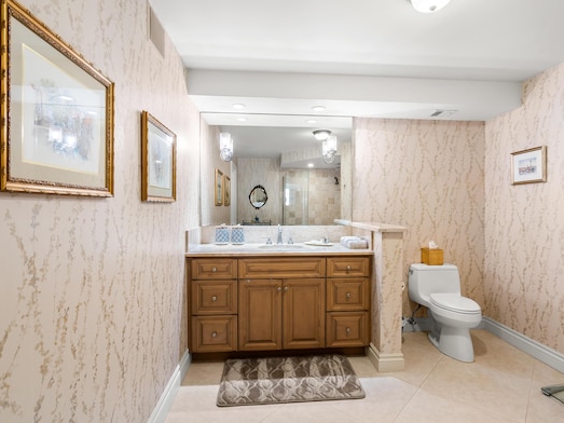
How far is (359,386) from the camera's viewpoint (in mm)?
2102

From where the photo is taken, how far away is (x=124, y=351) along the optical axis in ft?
4.51

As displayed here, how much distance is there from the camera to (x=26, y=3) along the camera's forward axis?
0.80 meters

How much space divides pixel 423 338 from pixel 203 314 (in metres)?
2.15

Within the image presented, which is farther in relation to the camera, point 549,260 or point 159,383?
point 549,260

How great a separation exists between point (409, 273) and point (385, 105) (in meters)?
1.69

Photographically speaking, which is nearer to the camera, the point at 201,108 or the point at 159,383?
the point at 159,383

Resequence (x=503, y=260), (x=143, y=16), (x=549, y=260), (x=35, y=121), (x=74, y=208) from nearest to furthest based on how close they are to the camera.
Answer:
1. (x=35, y=121)
2. (x=74, y=208)
3. (x=143, y=16)
4. (x=549, y=260)
5. (x=503, y=260)

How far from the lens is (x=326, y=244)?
9.35 ft

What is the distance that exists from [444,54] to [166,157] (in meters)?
2.16

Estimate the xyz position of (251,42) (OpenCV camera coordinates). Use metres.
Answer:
(-0.21, -1.20, 2.04)

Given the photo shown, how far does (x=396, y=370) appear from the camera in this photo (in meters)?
2.31

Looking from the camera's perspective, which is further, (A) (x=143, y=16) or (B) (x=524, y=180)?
(B) (x=524, y=180)

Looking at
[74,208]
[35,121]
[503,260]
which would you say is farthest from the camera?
[503,260]

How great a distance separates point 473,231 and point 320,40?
253 cm

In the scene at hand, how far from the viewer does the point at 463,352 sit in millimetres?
2441

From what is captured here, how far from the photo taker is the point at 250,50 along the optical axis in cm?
213

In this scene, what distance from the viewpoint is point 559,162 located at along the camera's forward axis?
2255mm

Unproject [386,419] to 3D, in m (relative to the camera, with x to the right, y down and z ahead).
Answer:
(0.66, 1.29, 1.81)

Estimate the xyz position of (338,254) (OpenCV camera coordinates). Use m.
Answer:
(0.48, 0.36, 2.46)

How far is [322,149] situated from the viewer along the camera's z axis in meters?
3.10

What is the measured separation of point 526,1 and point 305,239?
7.92 ft

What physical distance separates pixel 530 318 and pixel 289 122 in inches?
113
